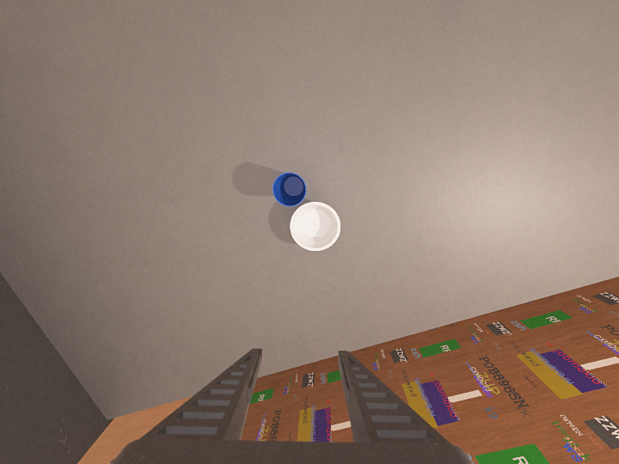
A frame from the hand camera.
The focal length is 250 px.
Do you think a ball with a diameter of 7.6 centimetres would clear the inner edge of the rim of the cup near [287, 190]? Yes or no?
No
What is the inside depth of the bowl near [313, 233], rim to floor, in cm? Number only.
2.7
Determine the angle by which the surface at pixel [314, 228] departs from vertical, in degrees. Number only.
90
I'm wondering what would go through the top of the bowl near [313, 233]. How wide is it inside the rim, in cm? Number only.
7.3
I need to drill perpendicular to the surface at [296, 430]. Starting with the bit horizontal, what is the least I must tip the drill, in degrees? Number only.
0
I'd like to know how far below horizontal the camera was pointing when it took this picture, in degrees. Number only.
75
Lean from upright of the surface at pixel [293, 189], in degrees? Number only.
90
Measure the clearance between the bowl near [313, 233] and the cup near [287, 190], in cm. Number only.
1.0
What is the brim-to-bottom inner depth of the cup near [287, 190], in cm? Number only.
5.7
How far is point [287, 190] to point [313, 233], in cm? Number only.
8.7
